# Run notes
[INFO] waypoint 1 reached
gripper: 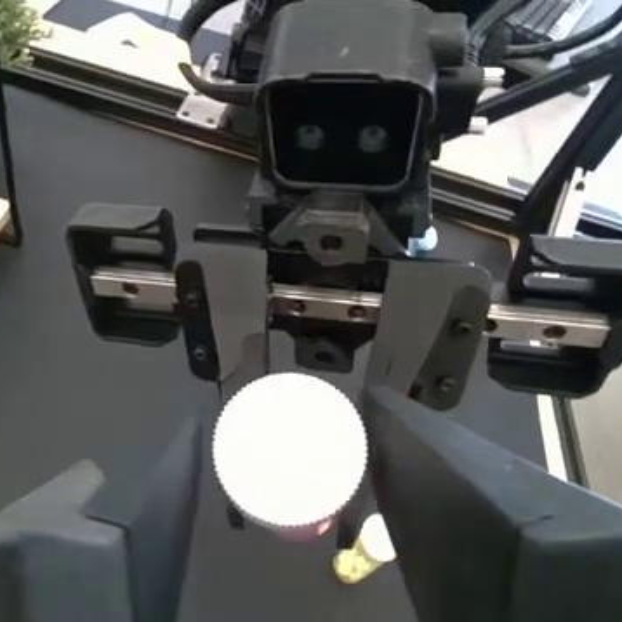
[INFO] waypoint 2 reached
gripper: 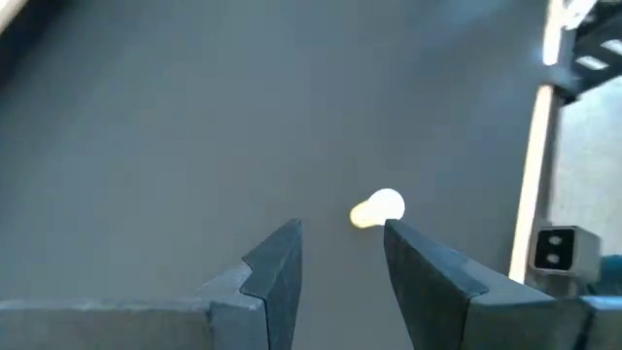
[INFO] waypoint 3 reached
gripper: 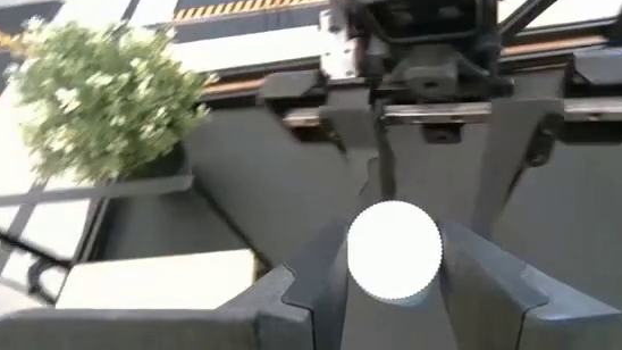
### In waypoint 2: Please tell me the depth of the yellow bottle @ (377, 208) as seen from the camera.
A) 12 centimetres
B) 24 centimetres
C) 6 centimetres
B

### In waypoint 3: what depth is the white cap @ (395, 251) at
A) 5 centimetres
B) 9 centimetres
B

